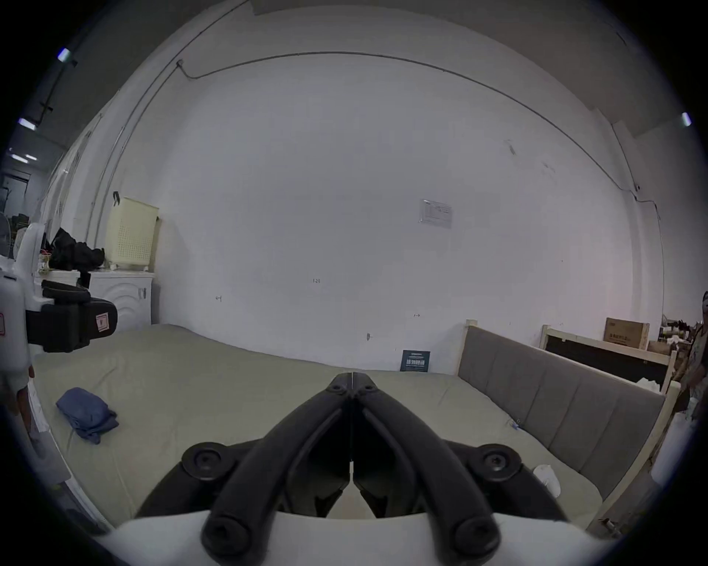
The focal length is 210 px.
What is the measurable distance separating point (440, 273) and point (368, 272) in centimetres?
43.0

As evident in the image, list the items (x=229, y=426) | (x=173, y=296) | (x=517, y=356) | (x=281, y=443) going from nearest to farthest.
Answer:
1. (x=281, y=443)
2. (x=229, y=426)
3. (x=517, y=356)
4. (x=173, y=296)

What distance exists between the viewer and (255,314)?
45.54 inches

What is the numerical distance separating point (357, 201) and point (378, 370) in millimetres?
990

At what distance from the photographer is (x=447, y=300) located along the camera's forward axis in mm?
1171

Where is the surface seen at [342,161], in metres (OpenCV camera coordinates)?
(-0.075, -0.759, 1.168)

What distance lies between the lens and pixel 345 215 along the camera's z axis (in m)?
1.168

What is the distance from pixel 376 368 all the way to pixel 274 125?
1793mm

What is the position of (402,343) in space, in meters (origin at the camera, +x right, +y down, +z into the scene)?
(0.283, 0.347, 1.166)

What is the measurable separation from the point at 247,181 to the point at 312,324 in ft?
3.353

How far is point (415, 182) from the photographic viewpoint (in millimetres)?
1165

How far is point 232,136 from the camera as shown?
45.87 inches

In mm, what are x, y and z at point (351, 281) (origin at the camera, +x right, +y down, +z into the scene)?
(-12, -10, 1167)

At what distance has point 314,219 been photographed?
46.02 inches

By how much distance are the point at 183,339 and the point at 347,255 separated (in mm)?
1115

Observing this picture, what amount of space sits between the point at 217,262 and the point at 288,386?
2.988ft

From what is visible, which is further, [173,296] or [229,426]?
[173,296]

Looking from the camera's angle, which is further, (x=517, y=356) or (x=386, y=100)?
(x=386, y=100)

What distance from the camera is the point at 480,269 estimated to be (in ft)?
3.855

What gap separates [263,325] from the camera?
1.155 m

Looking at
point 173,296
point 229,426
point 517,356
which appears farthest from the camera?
point 173,296

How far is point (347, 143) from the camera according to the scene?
1166mm
